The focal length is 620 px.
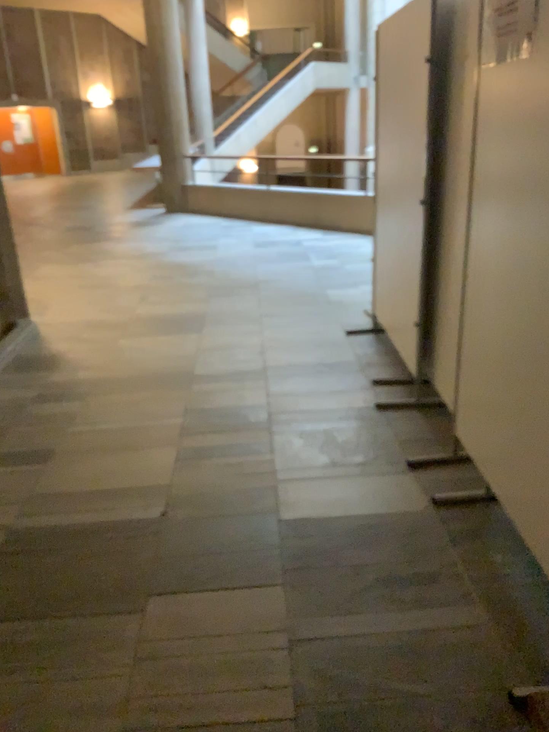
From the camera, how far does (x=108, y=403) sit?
11.5 ft

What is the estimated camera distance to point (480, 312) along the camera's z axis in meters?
2.25

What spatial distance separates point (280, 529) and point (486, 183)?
4.77ft

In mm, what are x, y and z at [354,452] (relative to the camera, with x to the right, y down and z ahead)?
(370, 399, 2855)

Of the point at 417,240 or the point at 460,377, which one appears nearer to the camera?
the point at 460,377

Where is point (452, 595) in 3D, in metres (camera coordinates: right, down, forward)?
(0.57, 0.74, 1.98)

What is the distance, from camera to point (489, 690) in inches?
64.9

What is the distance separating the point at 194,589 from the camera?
2069 millimetres

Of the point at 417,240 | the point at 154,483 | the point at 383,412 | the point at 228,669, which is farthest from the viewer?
the point at 383,412

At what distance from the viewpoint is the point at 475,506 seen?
7.87ft

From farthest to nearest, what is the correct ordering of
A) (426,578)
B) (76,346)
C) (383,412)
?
(76,346), (383,412), (426,578)

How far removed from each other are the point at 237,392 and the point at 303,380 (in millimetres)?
402

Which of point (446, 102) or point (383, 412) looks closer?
point (446, 102)

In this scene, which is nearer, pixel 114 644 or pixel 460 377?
pixel 114 644

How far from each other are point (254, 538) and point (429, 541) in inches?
25.2

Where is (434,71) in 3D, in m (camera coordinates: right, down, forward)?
(0.71, -1.31, 2.75)

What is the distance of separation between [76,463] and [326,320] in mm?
2350

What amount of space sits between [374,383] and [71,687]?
7.54 ft

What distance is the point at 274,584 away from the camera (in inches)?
81.7

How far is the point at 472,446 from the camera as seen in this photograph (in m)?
2.43

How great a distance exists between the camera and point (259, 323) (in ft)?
15.3

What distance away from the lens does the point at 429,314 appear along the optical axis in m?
3.10

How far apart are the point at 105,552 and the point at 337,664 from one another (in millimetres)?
969
